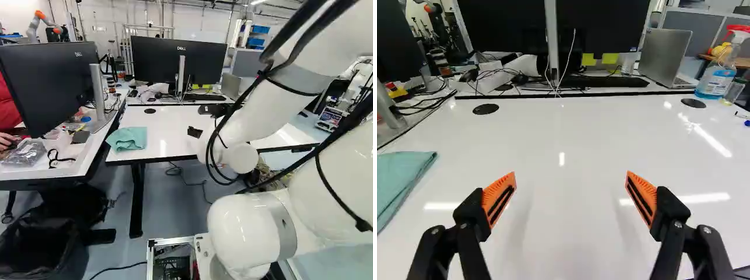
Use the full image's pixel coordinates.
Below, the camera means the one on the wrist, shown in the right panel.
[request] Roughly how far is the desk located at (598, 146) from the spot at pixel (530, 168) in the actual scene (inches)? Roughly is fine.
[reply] The distance is about 7 inches.
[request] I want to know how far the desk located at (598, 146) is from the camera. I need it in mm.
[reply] It's about 363 millimetres away.
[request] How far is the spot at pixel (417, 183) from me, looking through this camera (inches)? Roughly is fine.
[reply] Roughly 11 inches.
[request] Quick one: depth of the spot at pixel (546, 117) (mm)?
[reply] It's 473 millimetres away.
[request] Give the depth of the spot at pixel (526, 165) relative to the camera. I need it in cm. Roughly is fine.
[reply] Around 31 centimetres.
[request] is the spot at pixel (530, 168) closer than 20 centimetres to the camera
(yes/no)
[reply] No.
